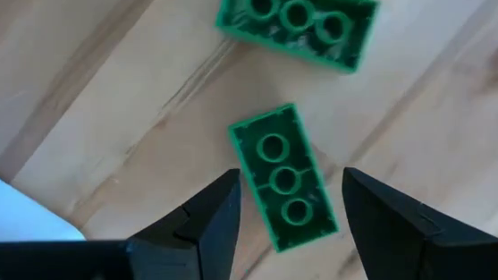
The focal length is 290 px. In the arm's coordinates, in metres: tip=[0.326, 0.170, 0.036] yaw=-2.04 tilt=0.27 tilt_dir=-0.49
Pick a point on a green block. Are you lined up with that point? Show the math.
Green block: pixel (281, 170)
Where the gripper would land: (291, 167)
Offset right in the image ≈ -0.005 m
Offset up in the image ≈ -0.001 m
Image right, in the arm's axes = (cos(yaw), sin(yaw)) = (cos(-2.04), sin(-2.04)) = (-0.452, -0.892)
Image up, in the arm's axes = (-sin(yaw), cos(yaw)) = (0.892, -0.452)
Move = offset right * image right + offset up * image up = -0.005 * (-0.452, -0.892) + (-0.001) * (0.892, -0.452) = (0.001, 0.005) m
New position = tip + move = (0.326, 0.170) + (0.001, 0.005) = (0.327, 0.175) m
Distance to move = sqrt(0.001^2 + 0.005^2) = 0.005 m
Lined up (within 0.02 m)? 0.005 < 0.02, so yes
